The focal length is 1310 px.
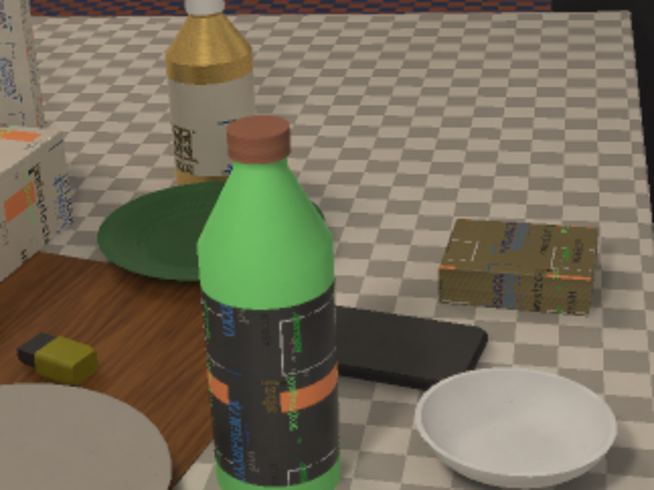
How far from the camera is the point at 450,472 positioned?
2.322ft

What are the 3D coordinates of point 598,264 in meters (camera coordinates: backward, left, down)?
(-0.915, -0.179, 0.013)

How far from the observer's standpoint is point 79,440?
2.357ft

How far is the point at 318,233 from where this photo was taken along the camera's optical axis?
634 mm

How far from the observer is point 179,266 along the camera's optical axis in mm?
918

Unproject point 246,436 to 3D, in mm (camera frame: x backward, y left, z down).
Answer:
(-662, 41, 97)

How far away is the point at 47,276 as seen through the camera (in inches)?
36.17

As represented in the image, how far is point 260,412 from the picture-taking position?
2.141 feet

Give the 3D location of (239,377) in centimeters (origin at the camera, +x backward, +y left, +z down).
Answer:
(-64.7, 4.3, 6.6)

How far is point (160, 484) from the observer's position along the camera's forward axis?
25.93 inches

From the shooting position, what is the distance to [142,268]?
0.898 meters

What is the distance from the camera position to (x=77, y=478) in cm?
69.5
